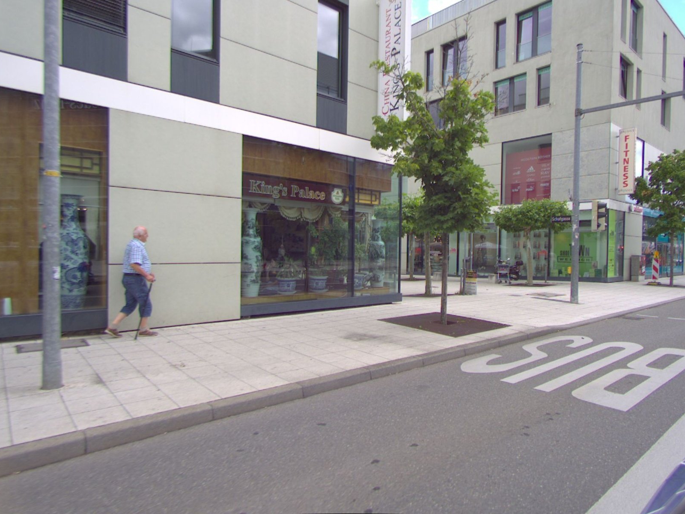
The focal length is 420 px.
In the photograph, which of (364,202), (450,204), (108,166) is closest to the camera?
(108,166)

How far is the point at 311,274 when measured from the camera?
1008 cm

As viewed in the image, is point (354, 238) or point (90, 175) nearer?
point (90, 175)

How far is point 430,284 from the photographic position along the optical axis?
20643mm

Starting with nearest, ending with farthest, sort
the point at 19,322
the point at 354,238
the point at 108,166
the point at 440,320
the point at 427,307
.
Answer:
the point at 19,322 → the point at 108,166 → the point at 440,320 → the point at 427,307 → the point at 354,238

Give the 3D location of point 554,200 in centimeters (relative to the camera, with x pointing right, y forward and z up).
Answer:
(981, 1941, 251)

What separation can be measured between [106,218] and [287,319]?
364cm

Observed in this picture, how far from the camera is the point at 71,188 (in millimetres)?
7099

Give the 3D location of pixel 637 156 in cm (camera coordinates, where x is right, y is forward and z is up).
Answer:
(1462, 2065, 477)

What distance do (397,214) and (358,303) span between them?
4.73 m

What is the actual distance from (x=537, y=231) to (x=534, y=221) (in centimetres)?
155

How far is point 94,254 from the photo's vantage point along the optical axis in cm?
686

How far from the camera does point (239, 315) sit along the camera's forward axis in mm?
8487

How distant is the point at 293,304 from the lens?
9260 mm

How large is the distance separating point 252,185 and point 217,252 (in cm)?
156

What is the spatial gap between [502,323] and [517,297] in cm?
522

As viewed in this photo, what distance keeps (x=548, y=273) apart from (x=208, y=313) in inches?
733

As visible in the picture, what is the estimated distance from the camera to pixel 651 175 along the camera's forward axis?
24020 mm

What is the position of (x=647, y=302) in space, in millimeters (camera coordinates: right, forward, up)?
(9546, 13092, -1374)

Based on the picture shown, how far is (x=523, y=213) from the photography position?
1943cm

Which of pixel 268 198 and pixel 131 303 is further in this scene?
pixel 268 198

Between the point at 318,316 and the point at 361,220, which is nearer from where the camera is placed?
the point at 318,316

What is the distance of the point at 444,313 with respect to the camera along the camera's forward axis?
8.64 meters
